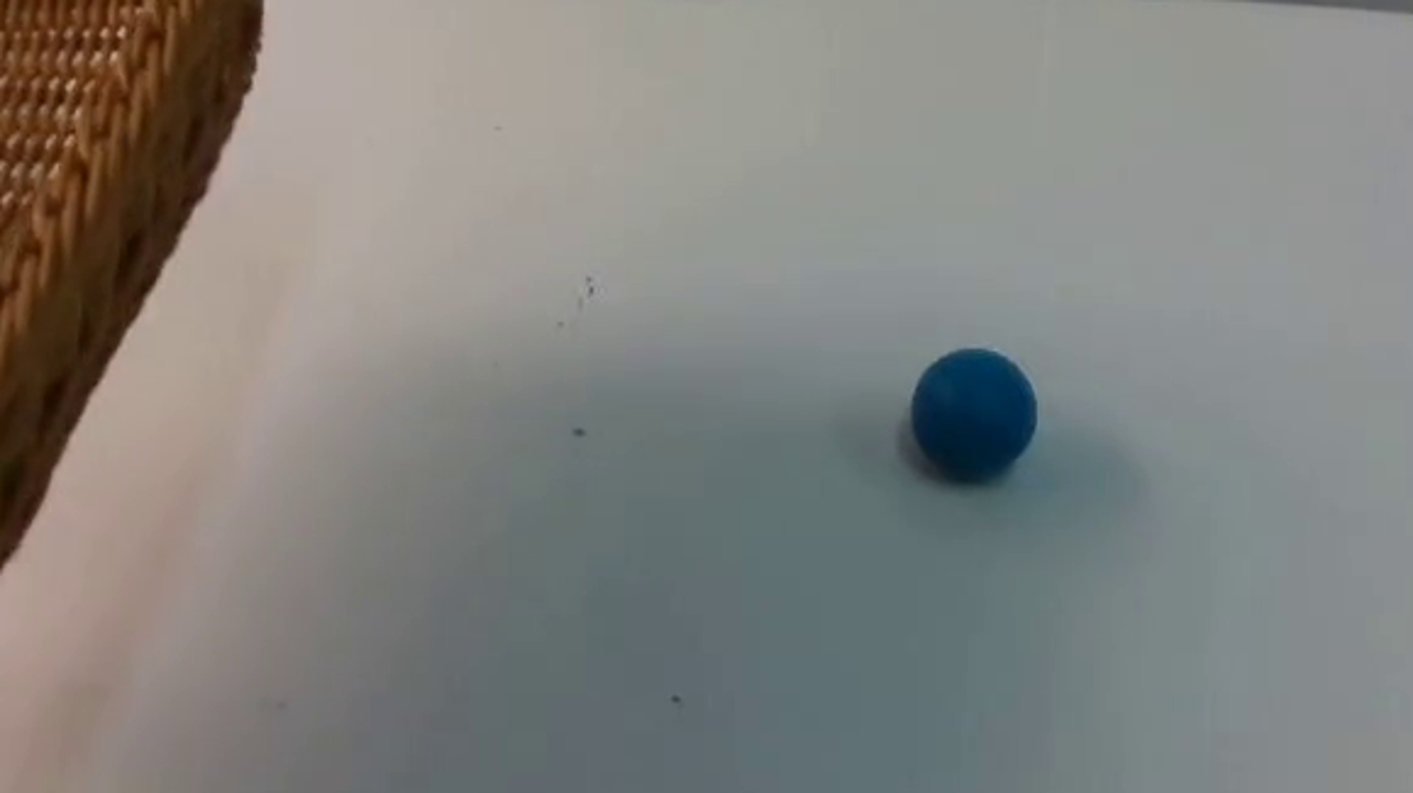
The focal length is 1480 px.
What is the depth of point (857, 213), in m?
0.589
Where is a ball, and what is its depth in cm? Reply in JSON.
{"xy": [972, 418], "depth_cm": 48.8}
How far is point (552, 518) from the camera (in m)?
0.487
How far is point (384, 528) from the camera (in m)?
0.481
